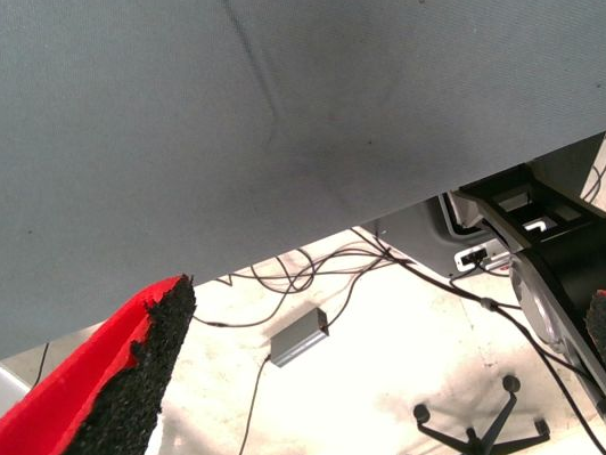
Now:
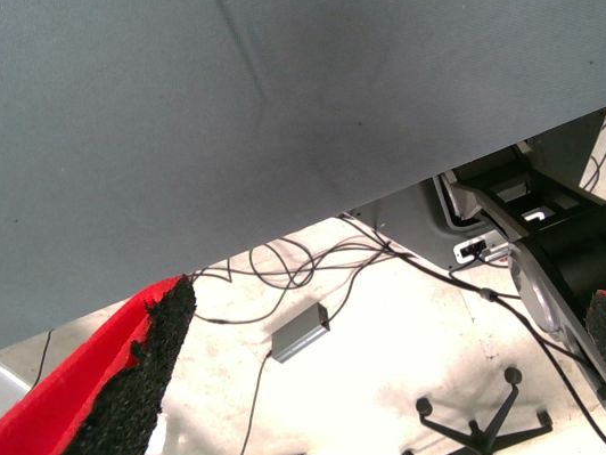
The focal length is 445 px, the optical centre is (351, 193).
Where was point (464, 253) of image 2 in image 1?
[464, 261]
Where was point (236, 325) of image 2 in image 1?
[235, 328]
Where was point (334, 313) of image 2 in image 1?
[333, 318]
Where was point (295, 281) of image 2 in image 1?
[295, 285]
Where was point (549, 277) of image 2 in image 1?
[550, 288]
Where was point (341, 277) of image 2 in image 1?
[341, 282]
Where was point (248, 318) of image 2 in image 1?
[248, 322]
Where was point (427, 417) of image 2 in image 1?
[425, 424]
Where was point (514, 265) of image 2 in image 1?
[515, 275]
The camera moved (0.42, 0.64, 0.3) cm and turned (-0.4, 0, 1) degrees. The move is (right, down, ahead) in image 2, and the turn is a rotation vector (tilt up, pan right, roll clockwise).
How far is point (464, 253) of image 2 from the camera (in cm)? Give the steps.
Match in image 1: (464, 261)
Lens distortion: small
Without the rotation = (464, 261) rotated by (0.4, 0, -1) degrees = (465, 256)
Parallax in y = 256 - 253 = 3 px, too small to triangulate
Estimated depth ≈ 100.4 cm
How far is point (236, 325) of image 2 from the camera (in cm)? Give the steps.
Match in image 1: (235, 328)
Lens distortion: small
Without the rotation = (235, 328) rotated by (0.4, 0, -1) degrees = (238, 327)
Parallax in x = 238 - 236 = 2 px, too small to triangulate
Estimated depth ≈ 146.1 cm
